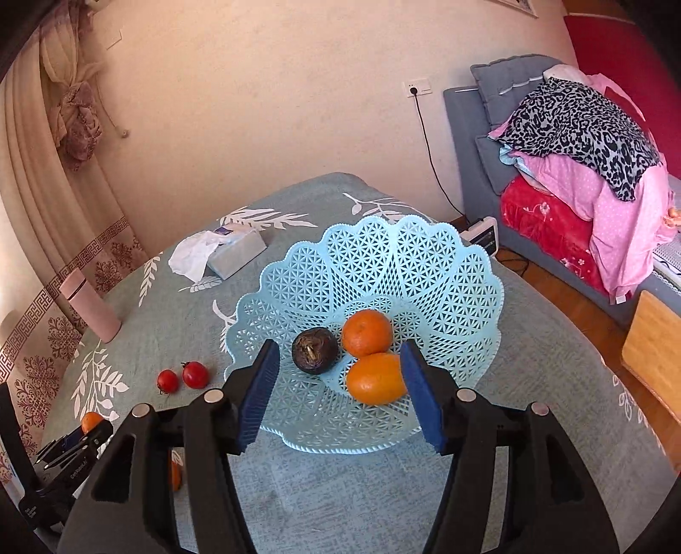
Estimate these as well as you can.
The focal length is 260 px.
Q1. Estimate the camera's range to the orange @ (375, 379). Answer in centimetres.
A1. 16.1 centimetres

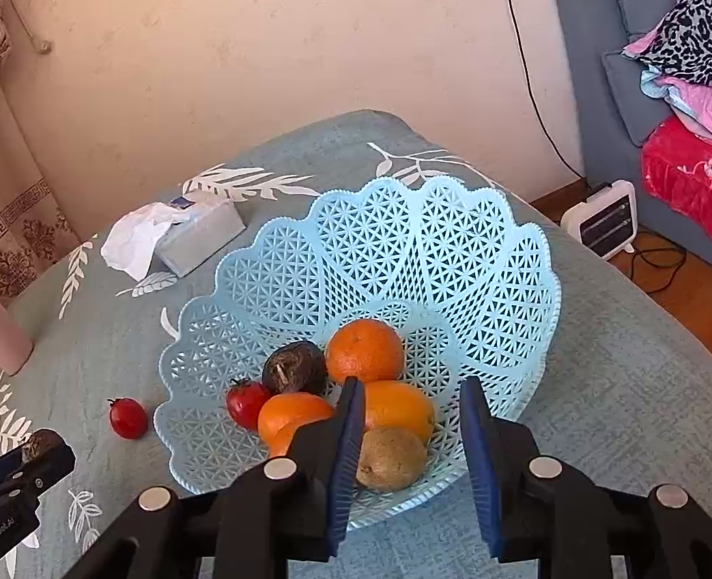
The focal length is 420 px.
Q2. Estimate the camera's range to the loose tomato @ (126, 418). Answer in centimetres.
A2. 25.7 centimetres

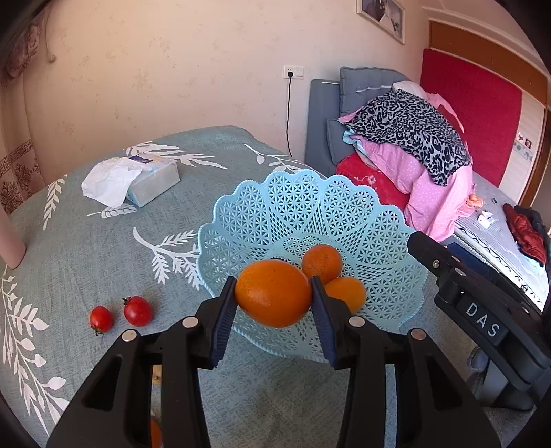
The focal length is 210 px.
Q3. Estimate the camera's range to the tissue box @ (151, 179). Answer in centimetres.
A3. 28.3 centimetres

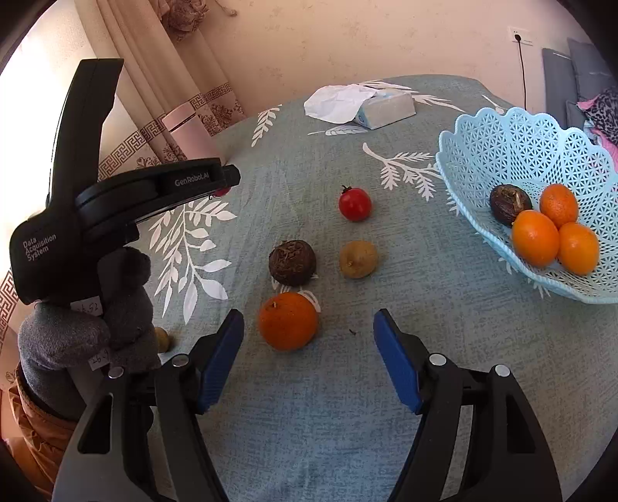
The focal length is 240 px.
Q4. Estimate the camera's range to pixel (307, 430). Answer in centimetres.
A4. 11.1 centimetres

